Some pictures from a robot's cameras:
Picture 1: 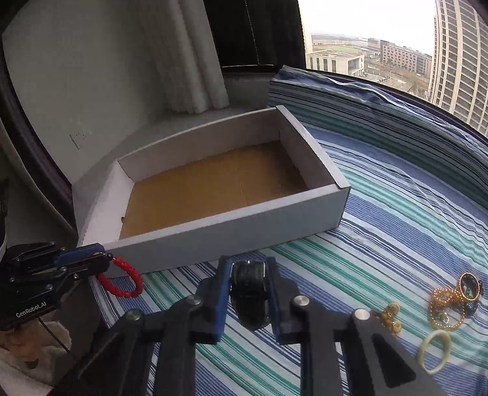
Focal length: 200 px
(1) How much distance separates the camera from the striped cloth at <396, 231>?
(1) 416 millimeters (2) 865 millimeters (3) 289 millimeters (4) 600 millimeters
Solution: 3
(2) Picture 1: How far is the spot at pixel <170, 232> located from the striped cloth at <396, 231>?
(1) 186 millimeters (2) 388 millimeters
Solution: 2
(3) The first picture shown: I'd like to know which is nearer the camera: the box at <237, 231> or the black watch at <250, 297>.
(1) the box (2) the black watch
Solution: 2
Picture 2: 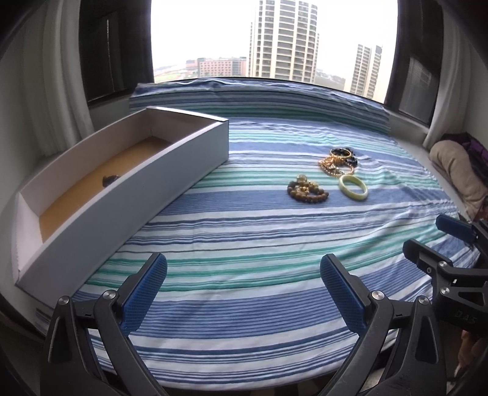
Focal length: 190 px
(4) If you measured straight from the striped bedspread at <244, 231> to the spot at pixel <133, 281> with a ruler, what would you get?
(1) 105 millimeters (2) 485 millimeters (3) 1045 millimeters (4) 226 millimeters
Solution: 4
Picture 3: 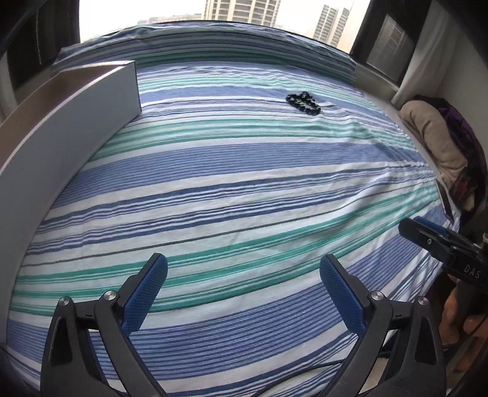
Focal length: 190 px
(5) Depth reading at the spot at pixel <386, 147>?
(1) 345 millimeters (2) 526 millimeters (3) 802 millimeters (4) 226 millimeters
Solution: 1
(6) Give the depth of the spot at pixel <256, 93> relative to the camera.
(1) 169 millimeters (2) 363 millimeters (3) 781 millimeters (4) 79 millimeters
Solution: 2
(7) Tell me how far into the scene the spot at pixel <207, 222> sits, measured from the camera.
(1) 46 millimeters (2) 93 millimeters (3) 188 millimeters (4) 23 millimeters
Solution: 3
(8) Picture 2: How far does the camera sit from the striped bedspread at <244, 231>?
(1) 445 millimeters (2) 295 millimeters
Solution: 2
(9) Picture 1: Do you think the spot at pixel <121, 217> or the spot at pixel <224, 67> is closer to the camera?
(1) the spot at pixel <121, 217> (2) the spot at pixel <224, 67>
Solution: 1
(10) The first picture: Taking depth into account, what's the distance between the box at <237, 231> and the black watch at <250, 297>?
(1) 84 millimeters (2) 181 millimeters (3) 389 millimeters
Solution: 2
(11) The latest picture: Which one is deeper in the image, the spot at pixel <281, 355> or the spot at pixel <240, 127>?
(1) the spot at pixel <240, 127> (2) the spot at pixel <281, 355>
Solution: 1
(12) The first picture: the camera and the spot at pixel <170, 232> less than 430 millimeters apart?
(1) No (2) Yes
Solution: 2
